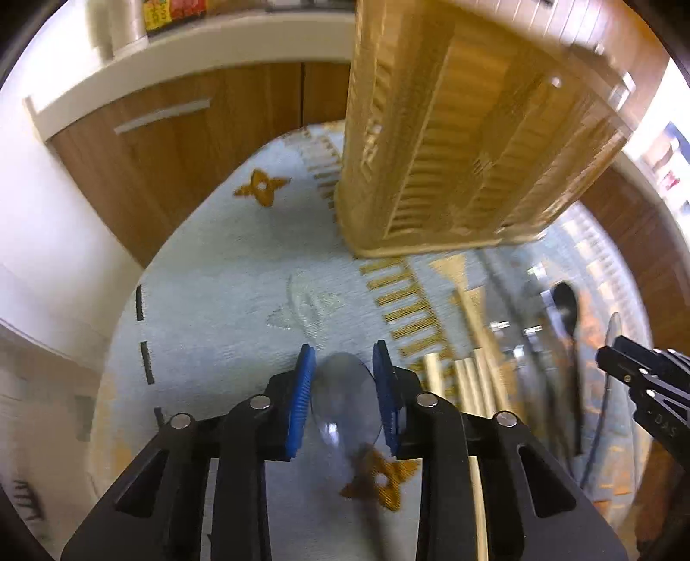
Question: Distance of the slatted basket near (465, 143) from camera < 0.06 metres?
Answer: no

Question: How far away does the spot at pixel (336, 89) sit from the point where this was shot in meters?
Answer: ~0.237 metres

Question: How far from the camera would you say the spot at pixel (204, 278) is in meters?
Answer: ~0.146 metres

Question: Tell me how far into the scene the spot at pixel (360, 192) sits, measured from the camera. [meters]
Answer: ~0.129 metres

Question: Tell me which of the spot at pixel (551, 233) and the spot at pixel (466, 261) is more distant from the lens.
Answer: the spot at pixel (551, 233)

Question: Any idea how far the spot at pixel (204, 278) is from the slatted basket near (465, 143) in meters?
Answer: ~0.155 metres

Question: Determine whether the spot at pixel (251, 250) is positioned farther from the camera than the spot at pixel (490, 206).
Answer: yes

